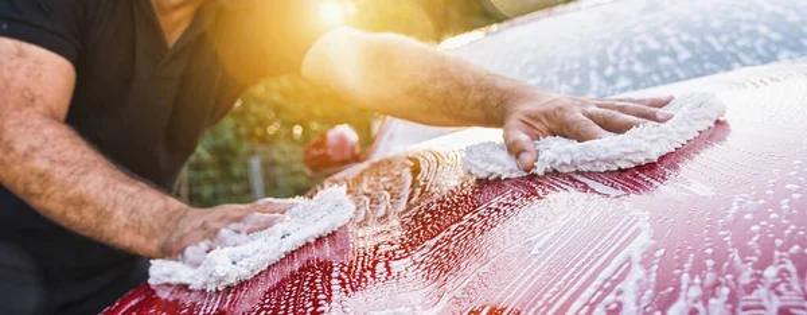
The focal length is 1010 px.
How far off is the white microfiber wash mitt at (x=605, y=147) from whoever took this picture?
Approx. 96.5 cm.

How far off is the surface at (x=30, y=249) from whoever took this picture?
Approx. 141.0 cm.

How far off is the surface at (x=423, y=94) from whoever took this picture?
Approx. 142.8 cm.

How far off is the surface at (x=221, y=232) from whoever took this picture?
Approx. 102.5 cm.

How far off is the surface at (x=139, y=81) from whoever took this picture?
Approx. 139.4 cm.

